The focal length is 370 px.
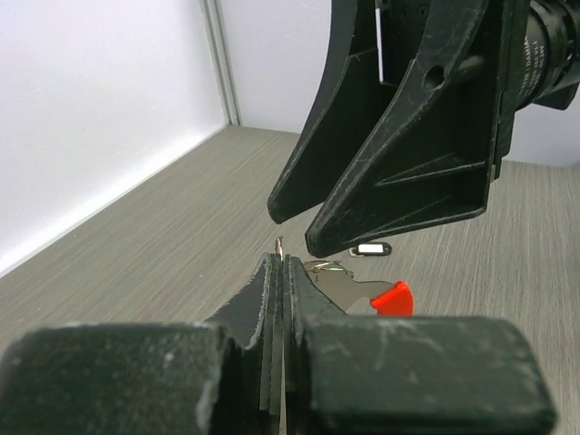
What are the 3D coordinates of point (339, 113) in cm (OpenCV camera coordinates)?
(2.4, -5.1, 17.8)

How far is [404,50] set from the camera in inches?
6.38

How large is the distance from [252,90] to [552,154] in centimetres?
60.1

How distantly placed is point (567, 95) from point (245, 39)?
686mm

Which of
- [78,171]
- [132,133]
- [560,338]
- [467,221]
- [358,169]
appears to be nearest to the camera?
[358,169]

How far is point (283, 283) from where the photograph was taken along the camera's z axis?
11.1cm

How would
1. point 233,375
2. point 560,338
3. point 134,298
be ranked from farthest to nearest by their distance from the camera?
point 134,298 → point 560,338 → point 233,375

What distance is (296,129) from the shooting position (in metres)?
0.827

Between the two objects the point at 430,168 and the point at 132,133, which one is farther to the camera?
the point at 132,133

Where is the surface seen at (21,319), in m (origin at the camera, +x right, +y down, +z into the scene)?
(-0.319, 0.121, 0.428)

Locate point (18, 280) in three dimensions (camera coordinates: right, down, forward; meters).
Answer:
(-0.367, 0.085, 0.486)

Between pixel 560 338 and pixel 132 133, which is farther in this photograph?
pixel 132 133

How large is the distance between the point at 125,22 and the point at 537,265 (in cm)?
71.3

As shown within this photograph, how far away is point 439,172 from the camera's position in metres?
0.152

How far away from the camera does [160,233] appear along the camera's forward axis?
1.764 ft

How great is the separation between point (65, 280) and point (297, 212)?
0.424m

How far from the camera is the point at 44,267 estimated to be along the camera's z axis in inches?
19.76

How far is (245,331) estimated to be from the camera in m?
0.073

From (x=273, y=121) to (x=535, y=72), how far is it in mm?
713

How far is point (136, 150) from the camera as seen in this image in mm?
684

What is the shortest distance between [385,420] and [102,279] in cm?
51.1

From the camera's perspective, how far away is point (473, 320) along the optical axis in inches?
1.36

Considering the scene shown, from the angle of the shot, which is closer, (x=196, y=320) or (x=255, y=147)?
(x=196, y=320)
